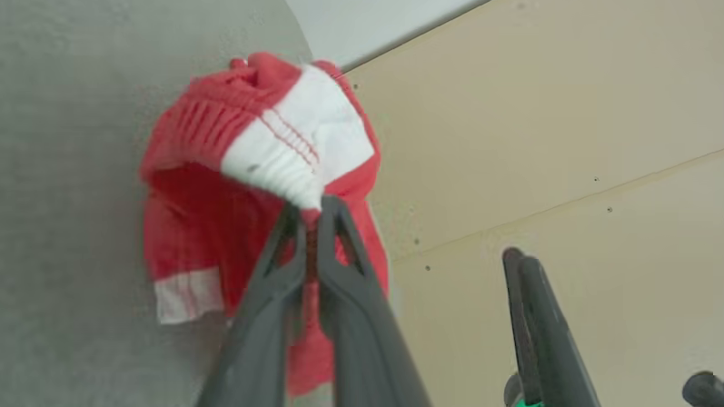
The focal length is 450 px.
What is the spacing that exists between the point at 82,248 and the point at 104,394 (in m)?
0.053

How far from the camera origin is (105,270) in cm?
16.3

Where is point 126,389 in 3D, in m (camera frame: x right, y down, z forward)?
(-0.089, 0.071, 0.163)

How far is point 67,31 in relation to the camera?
0.568ft

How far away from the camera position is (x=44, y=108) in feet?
0.494

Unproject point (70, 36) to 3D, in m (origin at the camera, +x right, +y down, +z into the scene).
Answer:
(-0.127, -0.072, 0.173)

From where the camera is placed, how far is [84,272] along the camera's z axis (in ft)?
0.503

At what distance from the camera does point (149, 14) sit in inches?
9.56

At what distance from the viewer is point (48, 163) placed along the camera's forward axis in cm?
14.8

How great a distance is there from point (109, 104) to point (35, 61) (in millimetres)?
37

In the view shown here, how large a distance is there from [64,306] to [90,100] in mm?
88

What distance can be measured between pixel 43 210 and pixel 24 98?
42 mm

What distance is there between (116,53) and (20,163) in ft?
0.295

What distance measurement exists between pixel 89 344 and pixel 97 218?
47 millimetres

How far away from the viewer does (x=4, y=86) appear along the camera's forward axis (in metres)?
0.136

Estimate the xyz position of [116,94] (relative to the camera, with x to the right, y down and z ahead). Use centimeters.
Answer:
(-11.6, -5.1, 19.4)

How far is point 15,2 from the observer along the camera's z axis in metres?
0.149

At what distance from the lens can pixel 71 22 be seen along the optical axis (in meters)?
0.177
